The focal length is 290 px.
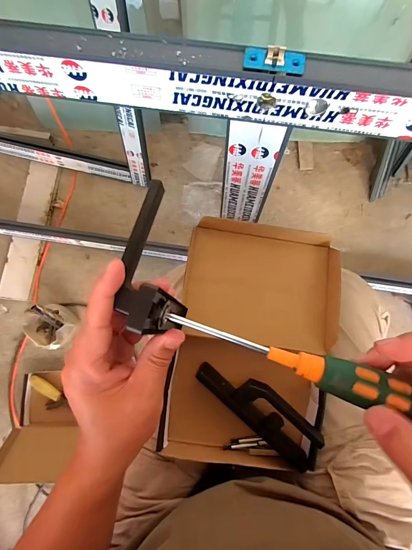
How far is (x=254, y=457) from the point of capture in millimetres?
383

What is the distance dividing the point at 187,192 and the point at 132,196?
0.19 metres

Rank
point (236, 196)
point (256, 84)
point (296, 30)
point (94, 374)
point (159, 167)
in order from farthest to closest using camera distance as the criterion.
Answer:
point (296, 30), point (159, 167), point (236, 196), point (256, 84), point (94, 374)

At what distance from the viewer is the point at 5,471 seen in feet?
2.47

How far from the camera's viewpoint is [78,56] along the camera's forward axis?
0.29 meters

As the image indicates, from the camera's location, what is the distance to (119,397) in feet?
0.76

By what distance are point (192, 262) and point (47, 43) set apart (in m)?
0.27

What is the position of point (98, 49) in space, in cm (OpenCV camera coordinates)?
(-10.6, -22.3, 29.1)

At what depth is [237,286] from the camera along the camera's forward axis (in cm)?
40.4

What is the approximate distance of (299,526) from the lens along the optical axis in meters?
0.31

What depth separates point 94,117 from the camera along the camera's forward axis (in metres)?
1.06

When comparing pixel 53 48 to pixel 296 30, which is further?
pixel 296 30

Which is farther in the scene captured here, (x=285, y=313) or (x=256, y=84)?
(x=285, y=313)

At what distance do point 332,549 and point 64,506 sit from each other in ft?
0.85

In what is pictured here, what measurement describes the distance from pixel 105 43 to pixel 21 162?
3.068 ft

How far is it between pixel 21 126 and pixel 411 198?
57.20 inches

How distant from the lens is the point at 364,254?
977mm

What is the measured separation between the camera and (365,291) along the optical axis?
16.90 inches

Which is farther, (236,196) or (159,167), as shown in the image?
(159,167)

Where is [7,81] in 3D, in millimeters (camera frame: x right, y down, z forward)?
(-225, -218, 333)

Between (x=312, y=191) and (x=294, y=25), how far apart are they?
95.1 centimetres

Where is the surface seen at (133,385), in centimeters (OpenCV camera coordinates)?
(-5.8, 8.9, 23.6)

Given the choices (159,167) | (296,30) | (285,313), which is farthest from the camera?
(296,30)
